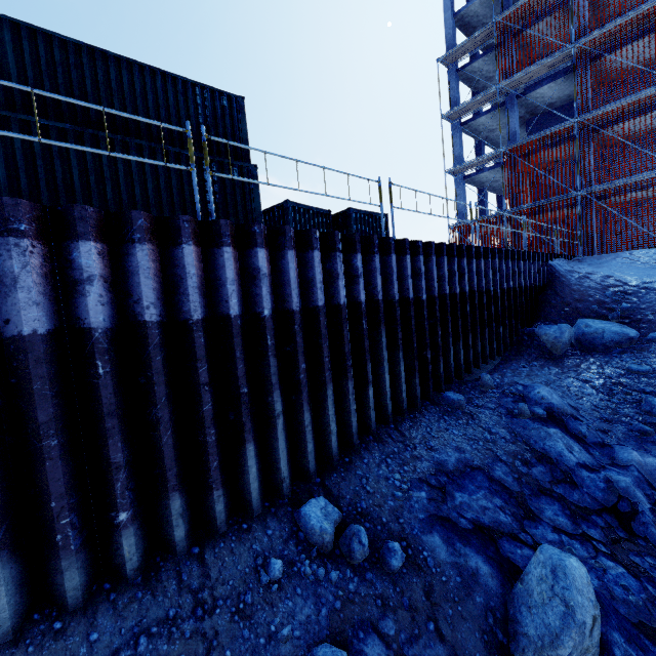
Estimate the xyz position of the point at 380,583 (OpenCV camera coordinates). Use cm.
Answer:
(66, 321, 412)

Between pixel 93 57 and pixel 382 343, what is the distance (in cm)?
930

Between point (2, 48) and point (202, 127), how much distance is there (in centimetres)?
602

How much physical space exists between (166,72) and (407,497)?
11306 millimetres

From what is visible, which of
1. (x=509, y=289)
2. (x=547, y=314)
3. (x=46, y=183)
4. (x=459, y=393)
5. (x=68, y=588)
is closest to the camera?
(x=68, y=588)

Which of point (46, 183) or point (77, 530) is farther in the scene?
point (46, 183)

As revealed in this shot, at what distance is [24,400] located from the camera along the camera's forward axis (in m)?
3.04

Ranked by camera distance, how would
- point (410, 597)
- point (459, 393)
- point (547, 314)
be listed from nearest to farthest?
1. point (410, 597)
2. point (459, 393)
3. point (547, 314)

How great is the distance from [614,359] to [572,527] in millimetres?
6107

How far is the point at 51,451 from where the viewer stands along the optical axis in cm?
312

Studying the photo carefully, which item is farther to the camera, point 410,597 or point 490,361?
point 490,361

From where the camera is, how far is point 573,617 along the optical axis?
11.1ft

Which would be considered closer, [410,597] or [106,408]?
[106,408]

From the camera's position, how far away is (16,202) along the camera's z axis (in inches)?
117

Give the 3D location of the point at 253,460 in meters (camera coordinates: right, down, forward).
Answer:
(-1.02, 1.82, 4.50)

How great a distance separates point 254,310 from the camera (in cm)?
463

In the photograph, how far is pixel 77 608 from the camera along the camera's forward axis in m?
3.23

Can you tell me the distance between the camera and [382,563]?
14.1 ft

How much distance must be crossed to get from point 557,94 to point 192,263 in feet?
96.5

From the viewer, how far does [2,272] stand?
296 cm

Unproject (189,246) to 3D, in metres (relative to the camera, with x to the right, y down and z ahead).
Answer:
(-1.68, -0.98, 3.96)

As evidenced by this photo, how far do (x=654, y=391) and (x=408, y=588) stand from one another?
25.1ft

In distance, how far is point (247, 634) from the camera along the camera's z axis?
3465 mm
